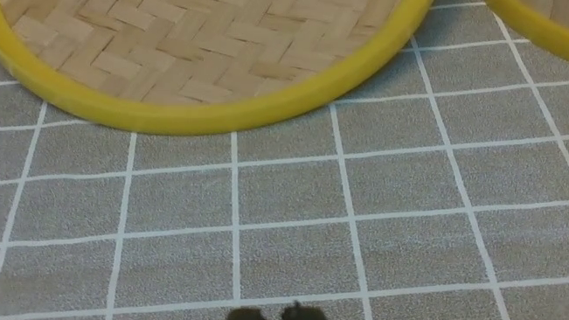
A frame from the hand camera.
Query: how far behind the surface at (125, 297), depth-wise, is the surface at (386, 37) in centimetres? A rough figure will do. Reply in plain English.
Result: About 9 centimeters further away.
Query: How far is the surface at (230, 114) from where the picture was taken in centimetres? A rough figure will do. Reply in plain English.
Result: That's 36 centimeters.
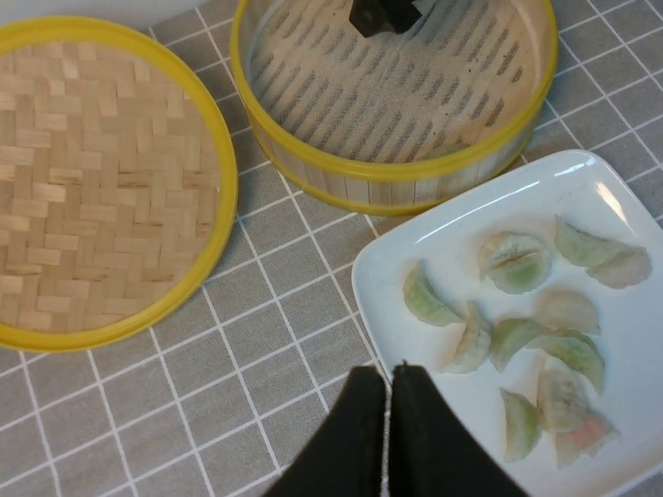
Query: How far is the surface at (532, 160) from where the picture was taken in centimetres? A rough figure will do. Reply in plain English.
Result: That's 52 centimeters.
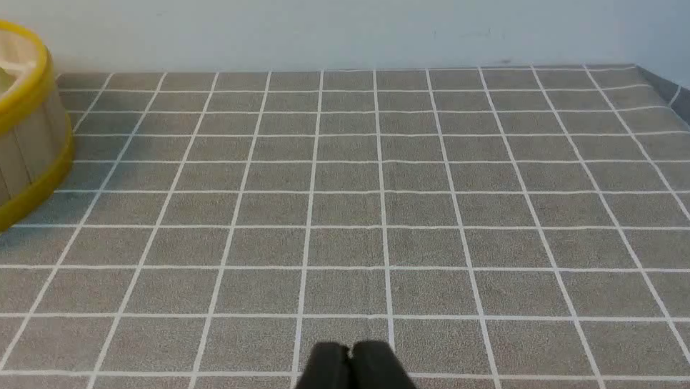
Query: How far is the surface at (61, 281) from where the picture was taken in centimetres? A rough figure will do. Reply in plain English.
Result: That's 36 centimeters.
